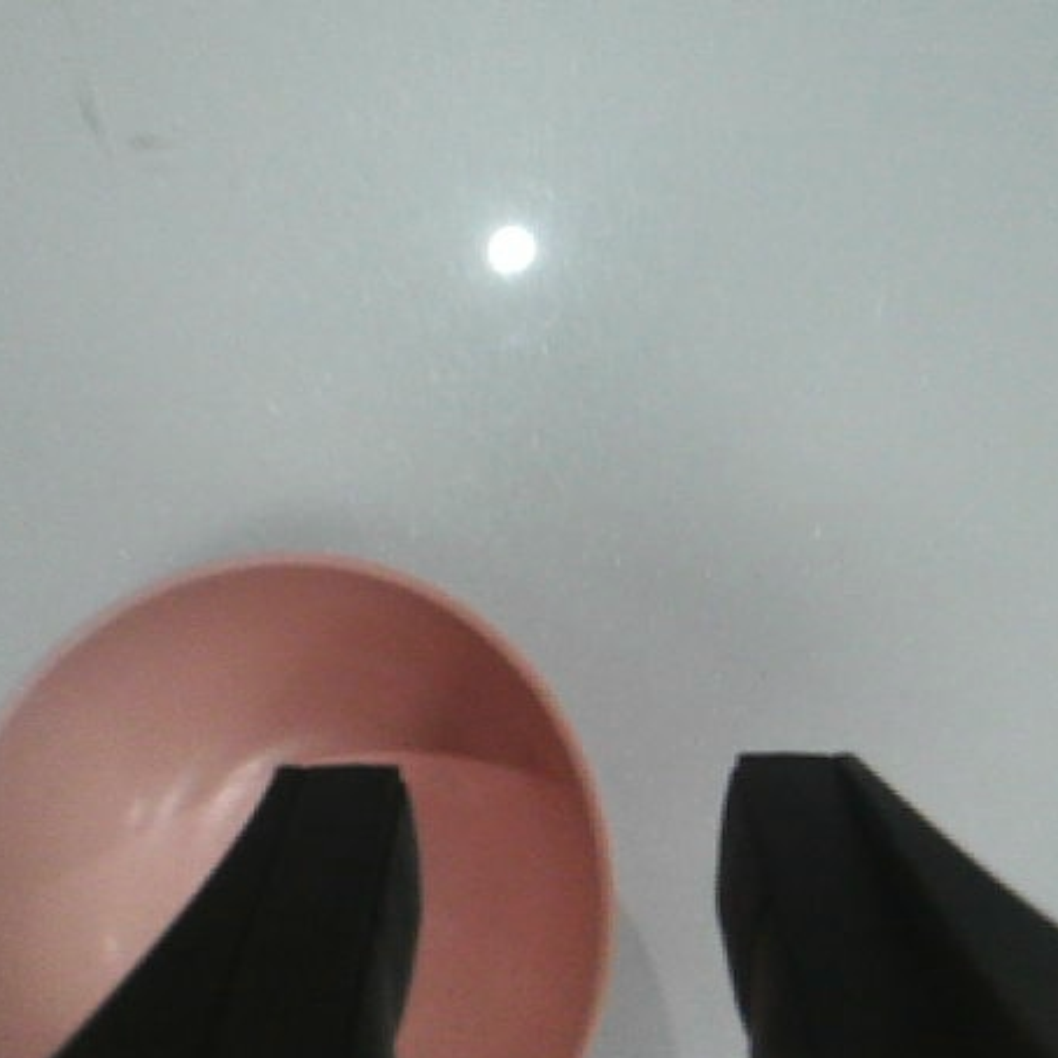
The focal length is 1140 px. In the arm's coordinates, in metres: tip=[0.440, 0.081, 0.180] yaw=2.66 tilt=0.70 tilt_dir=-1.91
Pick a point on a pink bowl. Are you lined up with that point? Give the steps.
Pink bowl: pixel (117, 779)
Spot straight below the gripper: (645, 895)
Gap right in the image ≈ -0.110 m
Gap up in the image ≈ 0.026 m
Image right, in the arm's axes = (cos(yaw), sin(yaw)) = (cos(2.66), sin(2.66)) = (-0.886, 0.463)
Image up, in the arm's axes = (-sin(yaw), cos(yaw)) = (-0.463, -0.886)
Move = gap right · image right + gap up · image up = -0.110 · (-0.886, 0.463) + 0.026 · (-0.463, -0.886) = (0.085, -0.074) m
Target = tip + move = (0.440, 0.081) + (0.085, -0.074) = (0.525, 0.007) m
Length of the move = √(0.085² + (-0.074)²) = 0.113 m
Lined up (within 0.02 m)? 0.113 ≥ 0.02, so no
